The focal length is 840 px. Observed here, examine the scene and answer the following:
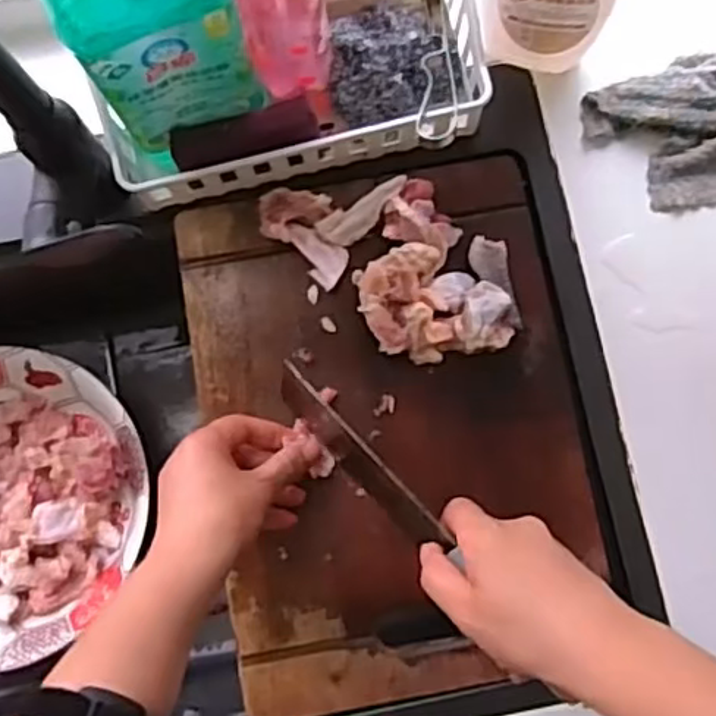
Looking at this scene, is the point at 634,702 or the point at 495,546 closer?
the point at 634,702

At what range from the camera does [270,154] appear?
58.9 centimetres

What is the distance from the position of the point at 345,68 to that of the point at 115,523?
44.8 centimetres

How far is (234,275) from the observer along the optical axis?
24.55 inches

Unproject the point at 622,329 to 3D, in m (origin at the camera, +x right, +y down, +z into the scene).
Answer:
(0.193, -0.021, 0.608)

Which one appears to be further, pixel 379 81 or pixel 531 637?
pixel 379 81

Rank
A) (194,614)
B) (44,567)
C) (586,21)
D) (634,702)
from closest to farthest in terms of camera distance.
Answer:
(634,702) < (194,614) < (586,21) < (44,567)

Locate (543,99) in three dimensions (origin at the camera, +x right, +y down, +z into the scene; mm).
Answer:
(143, -200, 637)

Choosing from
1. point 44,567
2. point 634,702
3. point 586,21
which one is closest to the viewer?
point 634,702

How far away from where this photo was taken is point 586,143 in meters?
0.62

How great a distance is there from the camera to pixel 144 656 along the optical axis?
1.367 ft

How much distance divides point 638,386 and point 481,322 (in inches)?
5.00

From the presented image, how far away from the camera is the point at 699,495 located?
593mm

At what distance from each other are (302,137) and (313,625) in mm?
335

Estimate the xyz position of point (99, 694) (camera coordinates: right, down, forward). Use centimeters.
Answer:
(-11.8, 15.4, 39.6)

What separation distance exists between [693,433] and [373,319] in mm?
242

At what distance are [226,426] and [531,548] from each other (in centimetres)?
21.0

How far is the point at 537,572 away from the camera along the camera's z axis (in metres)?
0.46

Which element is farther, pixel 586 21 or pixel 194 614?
pixel 586 21

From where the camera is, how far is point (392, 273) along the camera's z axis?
57.7cm

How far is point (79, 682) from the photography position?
1.299 feet

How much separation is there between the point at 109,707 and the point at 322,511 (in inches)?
8.79

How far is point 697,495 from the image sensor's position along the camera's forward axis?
0.59 metres
